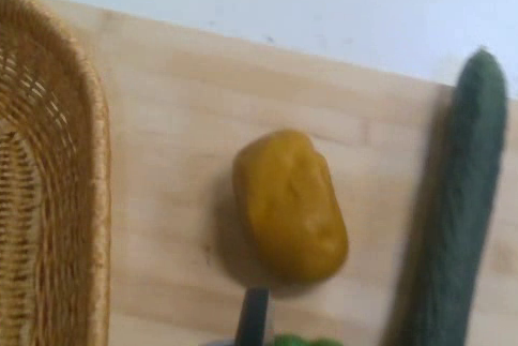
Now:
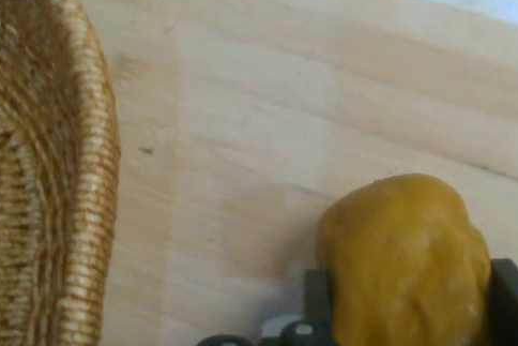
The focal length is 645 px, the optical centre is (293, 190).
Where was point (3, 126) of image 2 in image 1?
[9, 129]
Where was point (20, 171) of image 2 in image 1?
[24, 155]
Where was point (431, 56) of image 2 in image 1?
[279, 77]
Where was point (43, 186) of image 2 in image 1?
[41, 162]
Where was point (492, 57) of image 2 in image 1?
[314, 76]
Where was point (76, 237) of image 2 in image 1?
[96, 149]
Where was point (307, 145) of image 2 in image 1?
[208, 130]
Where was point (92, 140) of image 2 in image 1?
[97, 104]
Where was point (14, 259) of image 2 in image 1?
[27, 206]
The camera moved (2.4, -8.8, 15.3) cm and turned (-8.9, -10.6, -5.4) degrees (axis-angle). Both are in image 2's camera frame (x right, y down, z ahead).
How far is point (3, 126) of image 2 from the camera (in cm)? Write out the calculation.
Same point in image 1: (9, 129)
Lens distortion: small
Without the rotation = (9, 129) rotated by (8.9, 10.6, 5.4) degrees = (147, 12)
Parallax in x = 147 − 3 = 144 px
Pixels from centre = 147 − 293 = -146 px
Depth = (focal length × move right − pixels from centre × move ahead) / parallax = (645 × 2.4 − (-146) × 15.3) / 144 = (1548 − (-2233.8)) / 144 = 3781.8 / 144 = 26.3 cm
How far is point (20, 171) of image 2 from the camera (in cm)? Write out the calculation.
Same point in image 1: (24, 155)
Lens distortion: small
Without the rotation = (24, 155) rotated by (8.9, 10.6, 5.4) degrees = (160, 39)
Parallax in x = 160 − 20 = 140 px
Pixels from centre = 160 − 293 = -133 px
Depth = (focal length × move right − pixels from centre × move ahead) / parallax = (645 × 2.4 − (-133) × 15.3) / 140 = (1548 − (-2034.9)) / 140 = 3582.9 / 140 = 25.6 cm
